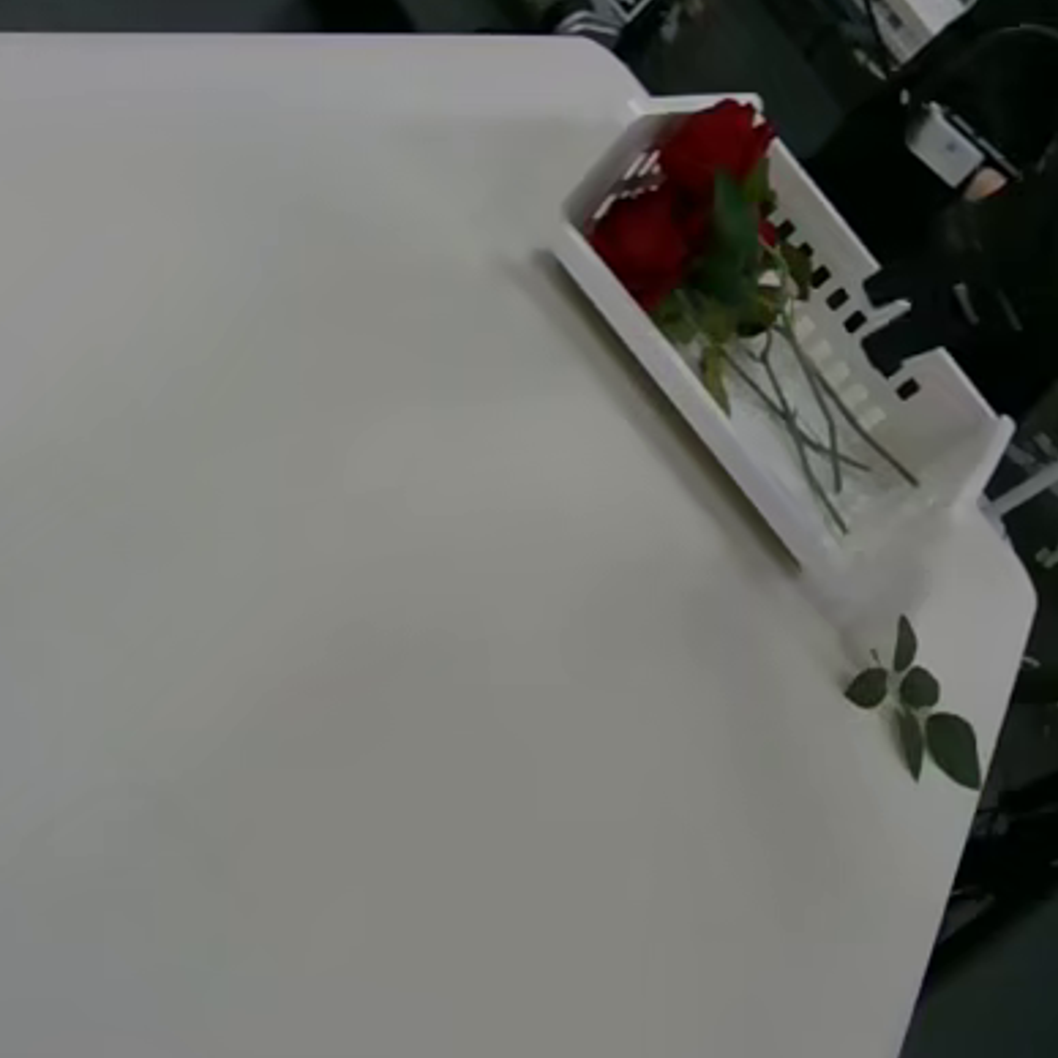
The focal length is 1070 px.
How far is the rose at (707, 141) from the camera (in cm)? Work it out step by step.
Actual size ≈ 6.3 cm
Edge pixels: (686, 120), (746, 180)
Size in pixels = √((746 - 686)² + (180 - 120)²) = 85 px
Distance from the camera = focal length × actual size / size in pixels = 1070 × 6.3 / 85 = 79.3 cm
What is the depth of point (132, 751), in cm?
40.1
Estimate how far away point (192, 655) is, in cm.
43.7
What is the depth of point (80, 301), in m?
0.49
